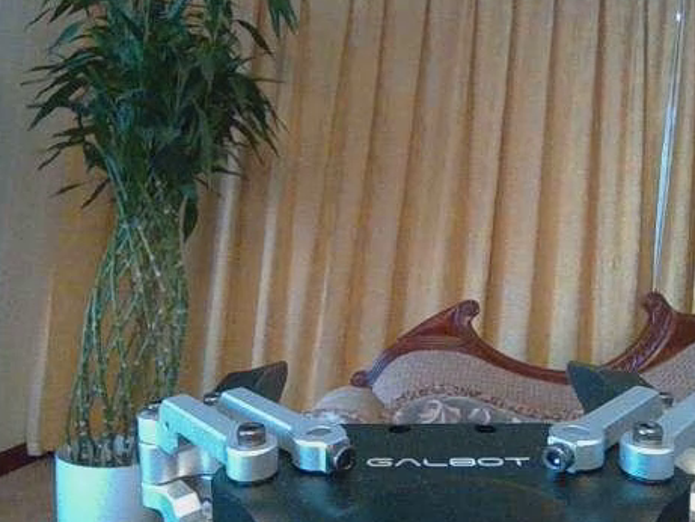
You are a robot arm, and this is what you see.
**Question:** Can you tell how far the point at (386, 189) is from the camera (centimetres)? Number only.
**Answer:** 239.2

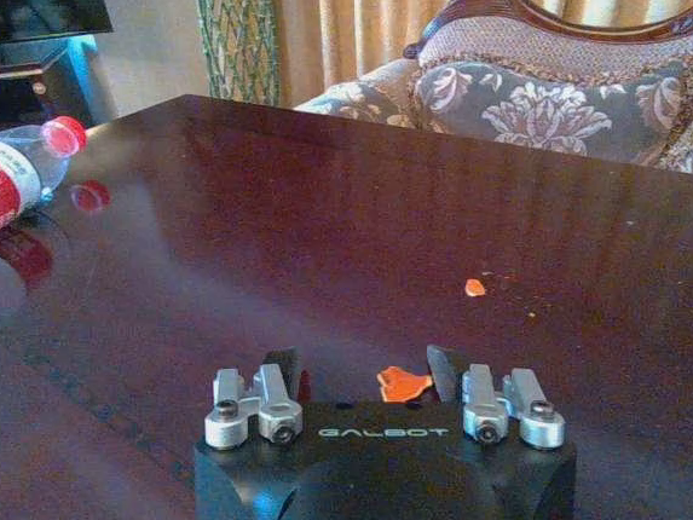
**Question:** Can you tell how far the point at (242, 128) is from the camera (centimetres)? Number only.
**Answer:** 51.9

